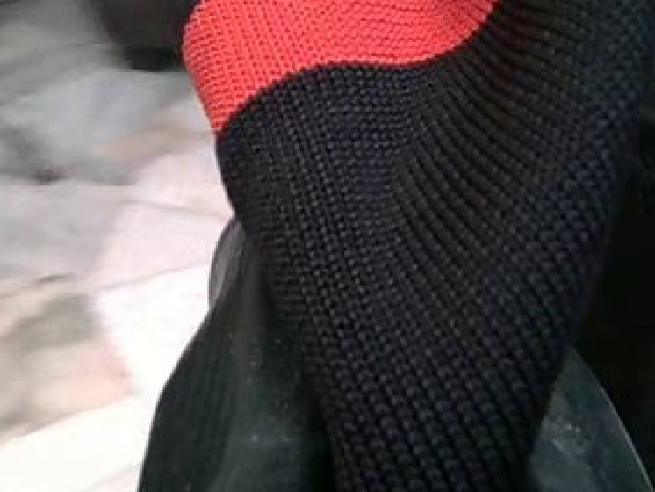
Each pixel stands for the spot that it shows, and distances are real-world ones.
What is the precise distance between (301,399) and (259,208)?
0.02m

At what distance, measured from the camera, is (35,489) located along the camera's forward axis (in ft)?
3.20

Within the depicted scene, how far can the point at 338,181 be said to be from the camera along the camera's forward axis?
6.1cm

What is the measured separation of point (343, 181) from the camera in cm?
6.1

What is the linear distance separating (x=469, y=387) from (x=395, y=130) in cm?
2.3

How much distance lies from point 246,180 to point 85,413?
1.07 meters

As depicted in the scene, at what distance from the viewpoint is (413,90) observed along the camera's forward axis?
6.4cm

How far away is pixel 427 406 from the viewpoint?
0.05 metres

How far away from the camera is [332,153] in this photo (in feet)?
0.20

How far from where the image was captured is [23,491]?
3.200 ft

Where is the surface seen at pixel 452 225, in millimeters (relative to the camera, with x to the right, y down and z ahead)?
(10, -2, 58)

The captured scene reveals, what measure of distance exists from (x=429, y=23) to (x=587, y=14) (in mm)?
14

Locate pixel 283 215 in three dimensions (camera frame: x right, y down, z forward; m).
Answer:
(-0.004, -0.003, 0.061)

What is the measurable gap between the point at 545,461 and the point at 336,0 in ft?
0.15

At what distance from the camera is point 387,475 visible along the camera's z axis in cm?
5.5

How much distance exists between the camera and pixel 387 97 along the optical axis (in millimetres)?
64

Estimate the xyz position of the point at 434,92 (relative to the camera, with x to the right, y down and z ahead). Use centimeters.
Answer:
(1.0, -1.4, 6.4)
